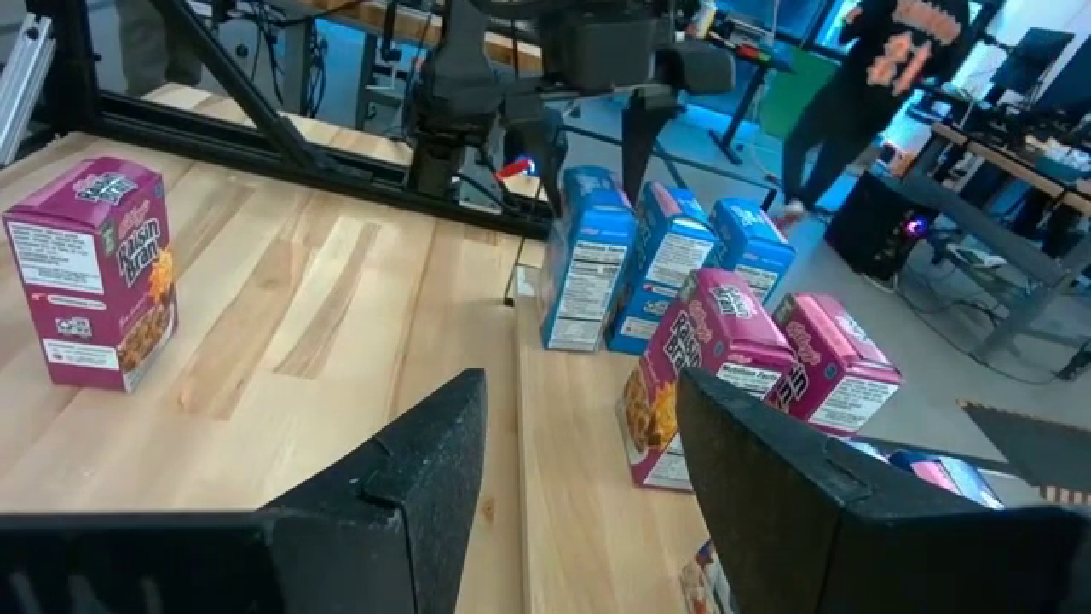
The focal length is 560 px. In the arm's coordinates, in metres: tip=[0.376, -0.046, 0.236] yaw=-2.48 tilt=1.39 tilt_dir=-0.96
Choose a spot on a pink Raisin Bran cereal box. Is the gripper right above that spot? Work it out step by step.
Pink Raisin Bran cereal box: pixel (89, 237)
Spot straight below the gripper: below the image
Error right in the image ≈ -0.220 m
Error up in the image ≈ 0.173 m
Image right, in the arm's axes = (cos(yaw), sin(yaw)) = (cos(-2.48), sin(-2.48)) = (-0.789, -0.614)
Image up, in the arm's axes = (-sin(yaw), cos(yaw)) = (0.614, -0.789)
Move = error right × image right + error up × image up = -0.220 × (-0.789, -0.614) + 0.173 × (0.614, -0.789) = (0.280, -0.001) m
Goal = tip + move = (0.376, -0.046) + (0.280, -0.001) = (0.656, -0.047) m
Length of the move = √(0.280² + (-0.001)²) = 0.280 m
Lined up (within 0.02 m)? 0.280 ≥ 0.02, so no
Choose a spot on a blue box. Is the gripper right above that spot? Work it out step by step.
Blue box: pixel (675, 239)
Spot straight below the gripper: below the image
Error right in the image ≈ 0.105 m
Error up in the image ≈ 0.272 m
Image right, in the arm's axes = (cos(yaw), sin(yaw)) = (cos(-2.48), sin(-2.48)) = (-0.789, -0.614)
Image up, in the arm's axes = (-sin(yaw), cos(yaw)) = (0.614, -0.789)
Move = error right × image right + error up × image up = 0.105 × (-0.789, -0.614) + 0.272 × (0.614, -0.789) = (0.084, -0.279) m
Goal = tip + move = (0.376, -0.046) + (0.084, -0.279) = (0.460, -0.325) m
Length of the move = √(0.084² + (-0.279)²) = 0.291 m
Lined up (within 0.02 m)? 0.291 ≥ 0.02, so no
